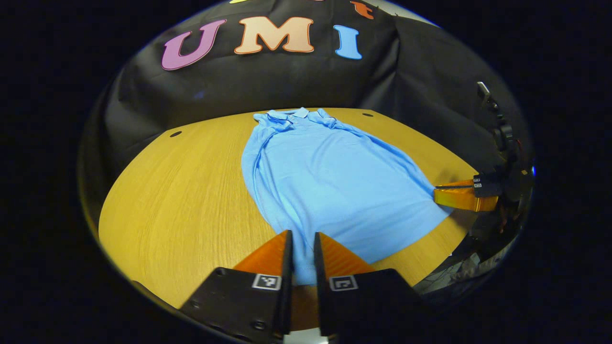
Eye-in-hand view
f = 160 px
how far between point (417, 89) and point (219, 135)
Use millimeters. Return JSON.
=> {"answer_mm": 965}
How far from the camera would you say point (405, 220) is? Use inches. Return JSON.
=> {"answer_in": 6.0}
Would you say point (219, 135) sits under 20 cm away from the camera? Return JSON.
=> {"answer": false}
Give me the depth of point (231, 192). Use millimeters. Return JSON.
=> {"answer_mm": 185}
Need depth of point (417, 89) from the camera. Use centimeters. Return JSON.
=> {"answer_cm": 54.3}
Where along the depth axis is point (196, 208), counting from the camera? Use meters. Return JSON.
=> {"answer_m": 0.156}
